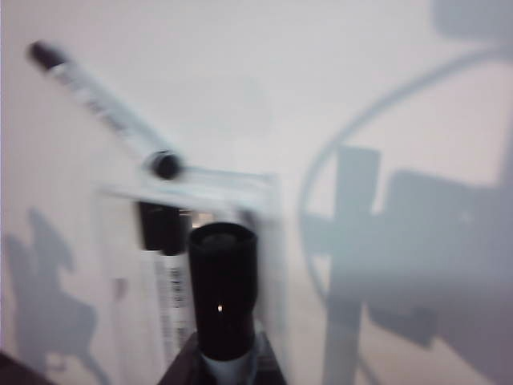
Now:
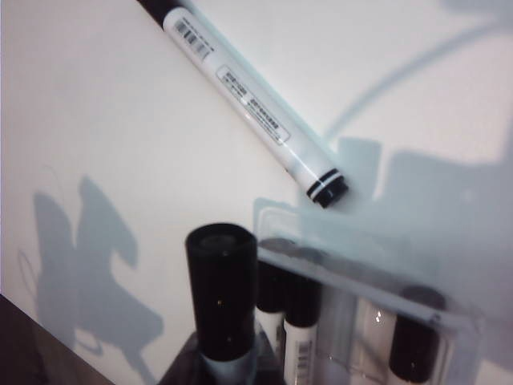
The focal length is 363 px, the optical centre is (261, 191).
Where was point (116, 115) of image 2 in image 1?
[44, 151]
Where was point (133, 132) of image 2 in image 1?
[56, 161]
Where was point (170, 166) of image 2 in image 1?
[80, 179]
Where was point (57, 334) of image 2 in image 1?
[33, 364]
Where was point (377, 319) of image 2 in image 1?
hidden
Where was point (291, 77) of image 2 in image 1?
[130, 94]
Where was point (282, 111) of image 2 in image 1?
[125, 116]
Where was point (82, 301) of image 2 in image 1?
[45, 322]
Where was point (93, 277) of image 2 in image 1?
[49, 295]
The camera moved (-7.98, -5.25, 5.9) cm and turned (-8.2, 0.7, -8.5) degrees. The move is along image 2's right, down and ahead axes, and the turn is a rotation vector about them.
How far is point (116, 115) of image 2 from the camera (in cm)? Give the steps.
Same point in image 1: (44, 151)
Lens distortion: small
With the camera's turn undone = (44, 151) rotated by (8.2, -0.7, 8.5) degrees = (43, 63)
Shift in x = 43 - 116 = -73 px
Pixels from centre = 43 - 261 = -218 px
Depth = (focal length * move right - pixels from centre * move ahead) / shift = (363 * (-7.98) - (-218) * 5.9) / (-73) = (-2896.74 - (-1286.2)) / (-73) = -1610.54 / (-73) = 22.1 cm
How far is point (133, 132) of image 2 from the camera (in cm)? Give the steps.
Same point in image 1: (56, 161)
Lens distortion: small
With the camera's turn undone = (56, 161) rotated by (8.2, -0.7, 8.5) degrees = (55, 76)
Shift in x = 55 - 133 = -78 px
Pixels from centre = 55 - 261 = -206 px
Depth = (focal length * move right - pixels from centre * move ahead) / shift = (363 * (-7.98) - (-206) * 5.9) / (-78) = (-2896.74 - (-1215.4)) / (-78) = -1681.34 / (-78) = 21.6 cm
